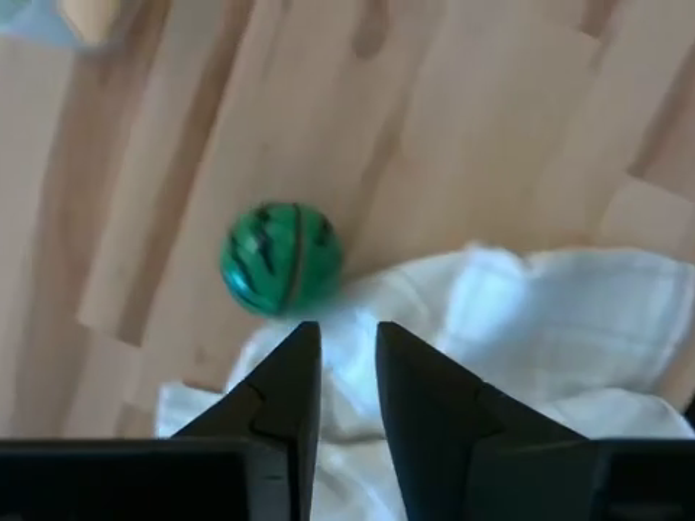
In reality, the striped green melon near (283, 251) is 0.057 m wide.
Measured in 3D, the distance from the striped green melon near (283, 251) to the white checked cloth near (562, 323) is 0.147 m.
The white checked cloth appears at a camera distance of 0.238 m.
